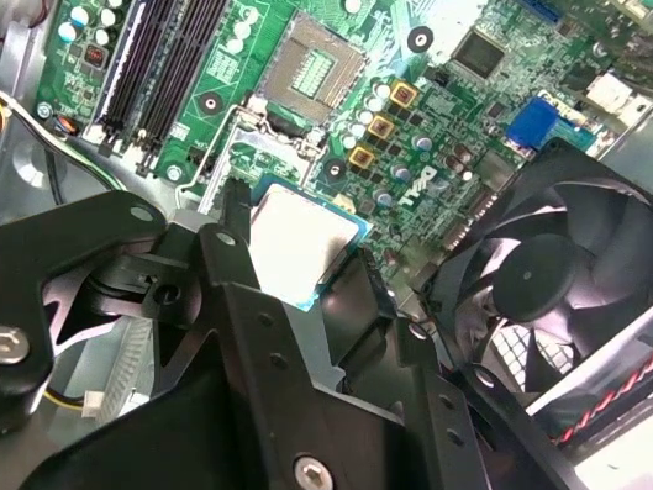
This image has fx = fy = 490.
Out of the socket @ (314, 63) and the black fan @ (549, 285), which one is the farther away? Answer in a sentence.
Of the two, the socket @ (314, 63) and the black fan @ (549, 285), the farther is the socket.
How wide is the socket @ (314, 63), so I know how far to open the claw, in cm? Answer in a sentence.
The span of the socket @ (314, 63) from edge to edge is 4.0 centimeters.
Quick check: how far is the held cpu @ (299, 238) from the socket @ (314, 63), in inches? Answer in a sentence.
Between the held cpu @ (299, 238) and the socket @ (314, 63), the distance is 5.0 inches.
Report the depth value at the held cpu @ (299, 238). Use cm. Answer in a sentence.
The camera sees the held cpu @ (299, 238) at a depth of 14.9 centimeters.
